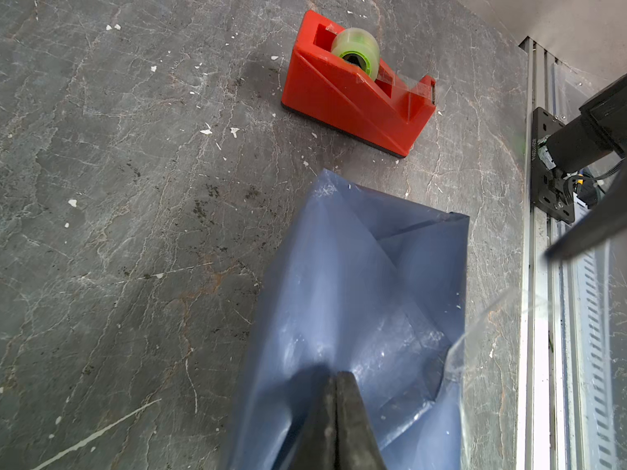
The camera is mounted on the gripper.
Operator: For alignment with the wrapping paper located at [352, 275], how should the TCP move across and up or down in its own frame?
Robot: 6 mm right / 30 mm up.
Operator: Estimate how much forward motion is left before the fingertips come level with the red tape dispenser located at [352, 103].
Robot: 238 mm.
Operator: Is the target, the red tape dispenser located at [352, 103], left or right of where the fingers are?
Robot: Right.
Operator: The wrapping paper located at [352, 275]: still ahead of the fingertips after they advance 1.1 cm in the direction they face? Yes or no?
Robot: Yes.
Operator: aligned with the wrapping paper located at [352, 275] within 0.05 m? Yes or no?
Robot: Yes.
